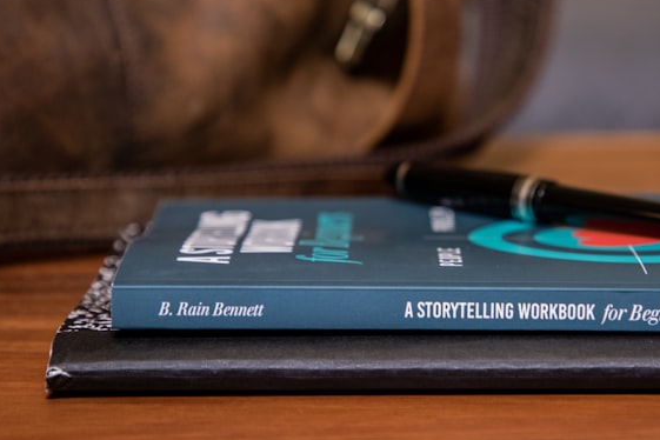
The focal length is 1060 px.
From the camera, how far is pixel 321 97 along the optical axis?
0.57m

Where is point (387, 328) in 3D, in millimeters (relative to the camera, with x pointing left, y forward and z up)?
(-18, 321, -33)

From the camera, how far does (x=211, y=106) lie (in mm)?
537

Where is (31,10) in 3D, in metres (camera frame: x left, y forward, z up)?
(0.14, 0.50, 0.10)

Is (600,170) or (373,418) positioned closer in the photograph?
(373,418)

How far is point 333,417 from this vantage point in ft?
1.00

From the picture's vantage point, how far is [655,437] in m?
0.28

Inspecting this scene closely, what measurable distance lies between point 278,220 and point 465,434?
0.14 m

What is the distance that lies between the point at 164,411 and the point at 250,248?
2.8 inches

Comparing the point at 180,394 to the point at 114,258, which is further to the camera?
the point at 114,258

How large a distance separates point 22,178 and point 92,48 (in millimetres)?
71

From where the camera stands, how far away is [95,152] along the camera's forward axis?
0.53 metres

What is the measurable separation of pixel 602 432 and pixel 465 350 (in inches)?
1.9

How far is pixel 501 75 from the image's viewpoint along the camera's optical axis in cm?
59

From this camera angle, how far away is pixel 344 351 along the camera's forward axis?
0.32 metres

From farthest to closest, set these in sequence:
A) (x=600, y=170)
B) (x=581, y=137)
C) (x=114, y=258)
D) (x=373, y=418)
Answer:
(x=581, y=137)
(x=600, y=170)
(x=114, y=258)
(x=373, y=418)

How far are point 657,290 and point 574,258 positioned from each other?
0.14ft

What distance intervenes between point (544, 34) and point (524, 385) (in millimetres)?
323

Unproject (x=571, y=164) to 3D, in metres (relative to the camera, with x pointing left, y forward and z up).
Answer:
(-0.15, 0.63, 0.03)

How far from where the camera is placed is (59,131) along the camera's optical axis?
1.69 ft

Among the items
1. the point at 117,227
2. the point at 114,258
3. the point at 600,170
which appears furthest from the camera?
the point at 600,170

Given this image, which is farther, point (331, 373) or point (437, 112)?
point (437, 112)

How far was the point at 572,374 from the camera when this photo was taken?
306 mm
